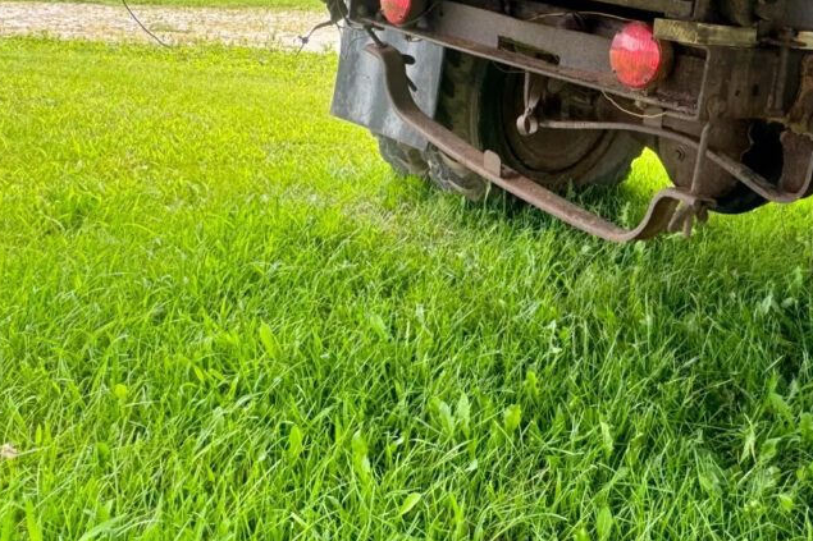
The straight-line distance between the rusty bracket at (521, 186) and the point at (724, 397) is 0.7 m.
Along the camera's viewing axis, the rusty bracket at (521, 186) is 2.6 m out.
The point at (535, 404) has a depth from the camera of 2.2 m.
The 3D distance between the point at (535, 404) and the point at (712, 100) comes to 0.7 m.
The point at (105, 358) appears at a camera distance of 2.2 m.
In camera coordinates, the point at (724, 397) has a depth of 2.4 m.
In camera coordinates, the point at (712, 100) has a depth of 2.3 m.
